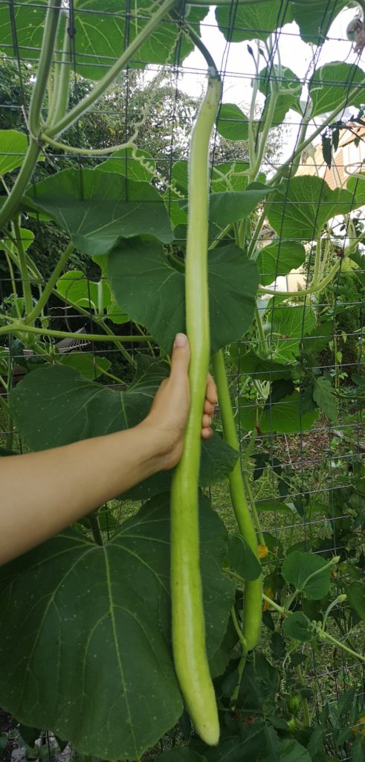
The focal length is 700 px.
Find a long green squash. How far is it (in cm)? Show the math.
Position in the image: (189, 461)
Endpoints: (198, 731), (212, 77)
Span in pixels = sqrt((212 - 198)**2 + (731 - 77)**2) = 654 px
True span ~ 67.5 cm
Depth = focal length * true span / span in pixels = 700 * 67.5 / 654 = 72.2 cm
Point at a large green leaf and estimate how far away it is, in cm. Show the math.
Position in the image: (99, 415)
Endpoints: (13, 389), (236, 458)
Span in pixels = sqrt((236 - 13)**2 + (458 - 389)**2) = 233 px
True span ~ 29.9 cm
Depth = focal length * true span / span in pixels = 700 * 29.9 / 233 = 89.8 cm
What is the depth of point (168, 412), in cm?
74.2
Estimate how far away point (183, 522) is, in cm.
71.6
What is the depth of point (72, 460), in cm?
67.2
